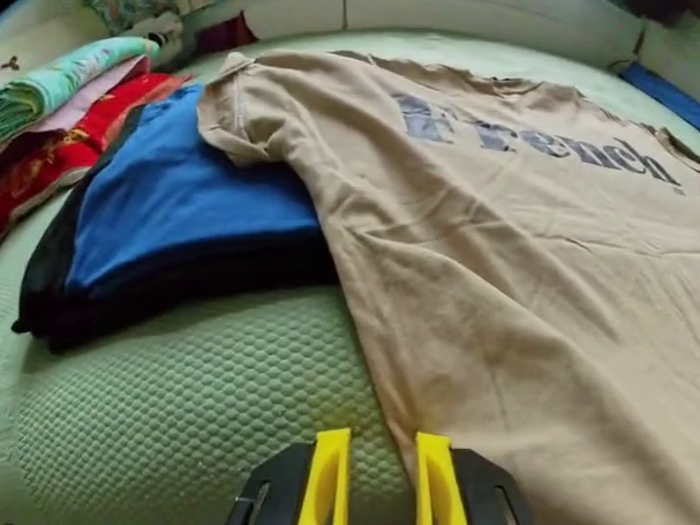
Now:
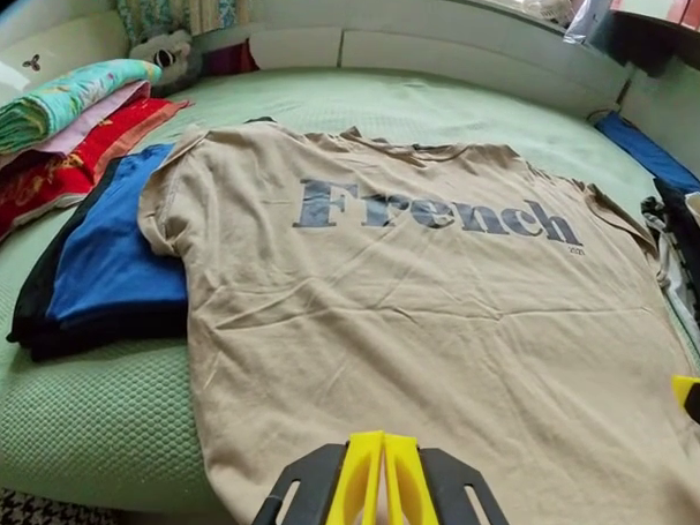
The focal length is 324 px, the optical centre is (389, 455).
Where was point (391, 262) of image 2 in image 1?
[535, 188]
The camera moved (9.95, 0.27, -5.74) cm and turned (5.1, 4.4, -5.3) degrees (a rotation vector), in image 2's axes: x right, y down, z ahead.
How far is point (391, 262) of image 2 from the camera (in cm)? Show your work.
Same point in image 1: (535, 188)
Lens distortion: too large to triangulate
Estimated depth ~ 23.9 cm
